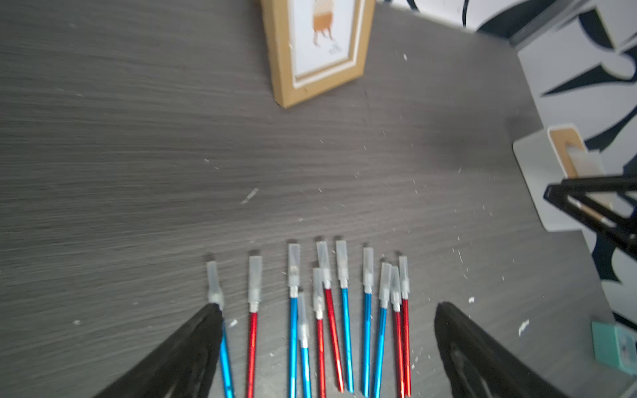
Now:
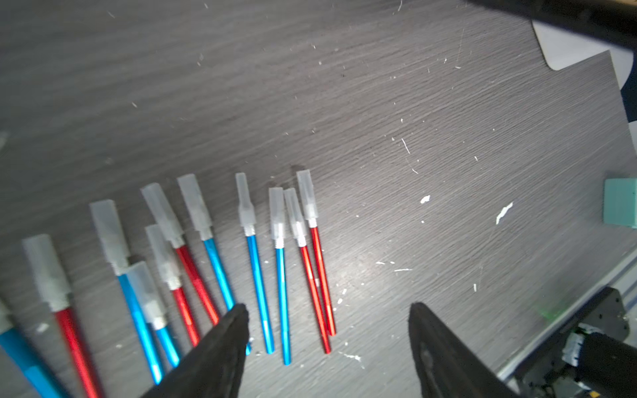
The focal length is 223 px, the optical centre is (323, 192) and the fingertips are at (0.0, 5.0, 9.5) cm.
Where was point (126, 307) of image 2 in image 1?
[287, 323]
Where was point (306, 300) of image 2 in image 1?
[391, 358]
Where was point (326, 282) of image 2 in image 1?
[408, 345]
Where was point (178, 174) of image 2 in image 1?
[336, 239]
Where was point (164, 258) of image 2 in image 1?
[318, 294]
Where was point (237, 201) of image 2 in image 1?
[364, 266]
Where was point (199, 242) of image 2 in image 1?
[338, 288]
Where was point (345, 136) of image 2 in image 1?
[426, 240]
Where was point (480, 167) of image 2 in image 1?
[506, 286]
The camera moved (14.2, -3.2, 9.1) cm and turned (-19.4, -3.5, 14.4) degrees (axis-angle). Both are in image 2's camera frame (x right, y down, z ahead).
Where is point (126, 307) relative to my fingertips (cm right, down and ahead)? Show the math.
In image 1: (287, 323)
Lens distortion: small
Without the rotation = (287, 323) rotated by (19.4, 3.5, -14.4) degrees = (325, 238)
Shift in x = 325 − 126 = 199 px
Pixels from centre = 325 − 323 = 2 px
Depth = (focal length × move right − pixels from centre × move ahead) / shift = (223 × 14.2 − 2 × 9.1) / 199 = (3166.6 − 18.2) / 199 = 3148.4 / 199 = 15.8 cm
Right of the camera ≈ -14.0 cm
Down from the camera ≈ 7.7 cm
Offset = (right, down, depth) − fingertips = (-14.0, 7.7, 15.8) − (0.0, 5.0, 9.5) = (-14.0, 2.7, 6.3) cm
Between the fingers? no
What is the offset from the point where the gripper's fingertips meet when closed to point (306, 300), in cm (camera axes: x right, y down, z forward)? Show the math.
In image 1: (391, 358)
Lens distortion: small
Without the rotation = (391, 358) rotated by (19.4, 3.5, -14.4) degrees = (420, 245)
Shift in x = 420 − 306 = 114 px
Pixels from centre = 420 − 323 = 97 px
Depth = (focal length × move right − pixels from centre × move ahead) / shift = (223 × 14.2 − 97 × 9.1) / 114 = (3166.6 − 882.7) / 114 = 2283.9 / 114 = 20.0 cm
Right of the camera ≈ -1.5 cm
Down from the camera ≈ 9.2 cm
Offset = (right, down, depth) − fingertips = (-1.5, 9.2, 20.0) − (0.0, 5.0, 9.5) = (-1.5, 4.2, 10.5) cm
Between the fingers? no
